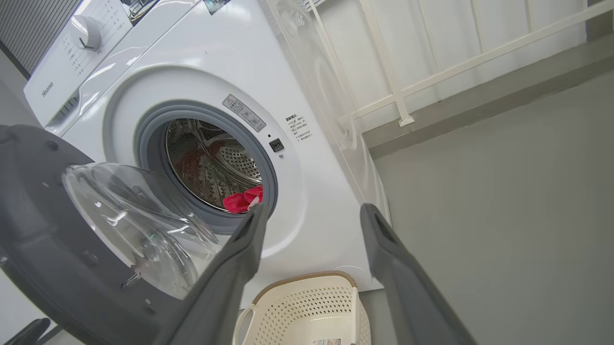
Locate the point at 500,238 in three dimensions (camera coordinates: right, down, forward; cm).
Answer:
(48.9, 16.7, 57.5)

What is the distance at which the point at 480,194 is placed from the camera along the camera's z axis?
721mm

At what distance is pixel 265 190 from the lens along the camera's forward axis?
52.6 cm

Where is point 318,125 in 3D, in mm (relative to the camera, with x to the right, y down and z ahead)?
(25, -81, 418)

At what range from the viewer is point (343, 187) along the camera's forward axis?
1.531 ft

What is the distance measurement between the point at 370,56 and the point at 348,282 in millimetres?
1067

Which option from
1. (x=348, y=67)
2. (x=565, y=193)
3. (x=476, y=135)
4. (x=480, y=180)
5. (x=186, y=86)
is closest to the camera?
(x=186, y=86)

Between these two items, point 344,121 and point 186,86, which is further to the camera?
point 344,121

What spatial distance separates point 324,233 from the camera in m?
0.54

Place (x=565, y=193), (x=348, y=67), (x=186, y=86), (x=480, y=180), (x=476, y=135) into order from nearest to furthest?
(x=186, y=86) → (x=565, y=193) → (x=480, y=180) → (x=476, y=135) → (x=348, y=67)

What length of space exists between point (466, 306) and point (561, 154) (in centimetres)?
58.4

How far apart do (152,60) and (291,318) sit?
696 millimetres

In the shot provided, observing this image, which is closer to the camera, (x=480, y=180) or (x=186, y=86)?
(x=186, y=86)

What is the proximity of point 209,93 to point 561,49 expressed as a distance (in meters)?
1.60

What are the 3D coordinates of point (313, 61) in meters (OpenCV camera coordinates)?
(0.022, -0.249, 0.530)

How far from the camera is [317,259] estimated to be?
591mm

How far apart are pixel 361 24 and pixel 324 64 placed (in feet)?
2.19

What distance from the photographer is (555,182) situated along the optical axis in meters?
0.61

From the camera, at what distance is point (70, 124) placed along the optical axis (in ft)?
1.69

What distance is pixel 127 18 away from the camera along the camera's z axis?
380mm

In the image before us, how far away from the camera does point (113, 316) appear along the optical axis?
23.7cm

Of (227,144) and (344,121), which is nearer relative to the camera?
(344,121)

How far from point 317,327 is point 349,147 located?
48.4cm
